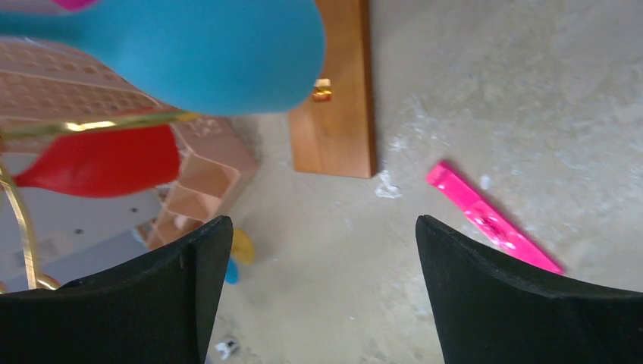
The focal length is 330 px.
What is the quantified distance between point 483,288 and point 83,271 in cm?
98.1

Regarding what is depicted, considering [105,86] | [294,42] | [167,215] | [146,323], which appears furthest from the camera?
[167,215]

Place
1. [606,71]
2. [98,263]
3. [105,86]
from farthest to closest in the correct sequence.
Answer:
[98,263], [105,86], [606,71]

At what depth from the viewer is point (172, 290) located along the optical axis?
91 millimetres

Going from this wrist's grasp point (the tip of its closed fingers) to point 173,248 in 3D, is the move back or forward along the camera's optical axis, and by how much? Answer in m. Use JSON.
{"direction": "back", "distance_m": 0.047}

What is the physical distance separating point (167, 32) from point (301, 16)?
0.230 feet

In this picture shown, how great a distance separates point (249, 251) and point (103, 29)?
522mm

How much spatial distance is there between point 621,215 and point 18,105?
0.757 m

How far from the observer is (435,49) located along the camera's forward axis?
326mm

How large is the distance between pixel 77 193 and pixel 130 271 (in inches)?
10.37

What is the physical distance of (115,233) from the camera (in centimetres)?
56.7

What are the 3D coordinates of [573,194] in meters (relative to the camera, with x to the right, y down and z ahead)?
(0.222, 0.006, 0.294)

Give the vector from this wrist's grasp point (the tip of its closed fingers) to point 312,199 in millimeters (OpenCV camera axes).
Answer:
(-20, 3, 334)

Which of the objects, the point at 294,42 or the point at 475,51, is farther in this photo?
the point at 475,51

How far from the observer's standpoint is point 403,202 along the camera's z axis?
0.397m

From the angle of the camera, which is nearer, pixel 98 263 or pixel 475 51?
pixel 475 51

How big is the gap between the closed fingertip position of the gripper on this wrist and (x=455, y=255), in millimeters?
62

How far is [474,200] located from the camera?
33.8 cm

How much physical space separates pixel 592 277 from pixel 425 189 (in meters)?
0.174

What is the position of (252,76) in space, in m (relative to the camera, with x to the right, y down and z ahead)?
(-0.038, -0.055, 0.163)

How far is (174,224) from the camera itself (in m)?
0.645

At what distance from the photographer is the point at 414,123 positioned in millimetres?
361

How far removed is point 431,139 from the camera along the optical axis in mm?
354

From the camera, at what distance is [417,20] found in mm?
327

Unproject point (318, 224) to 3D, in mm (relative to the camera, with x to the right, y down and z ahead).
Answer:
(-13, 54, 491)

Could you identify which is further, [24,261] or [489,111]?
[24,261]

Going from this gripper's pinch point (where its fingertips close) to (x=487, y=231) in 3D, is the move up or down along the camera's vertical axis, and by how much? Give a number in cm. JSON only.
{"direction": "down", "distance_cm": 3.0}
